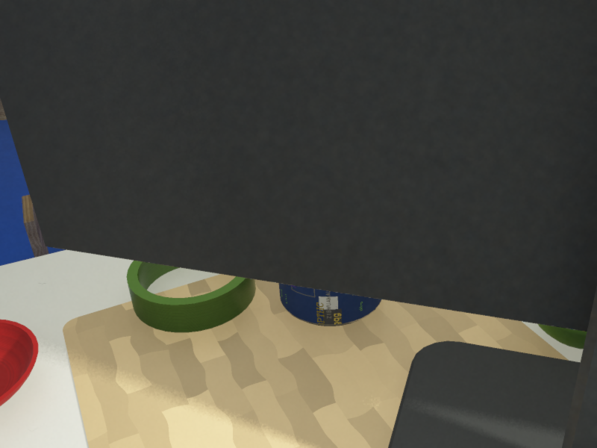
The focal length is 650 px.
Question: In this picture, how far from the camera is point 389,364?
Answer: That's 16.1 in.

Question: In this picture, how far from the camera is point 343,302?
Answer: That's 16.9 in.

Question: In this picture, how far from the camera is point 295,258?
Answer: That's 12.0 in.

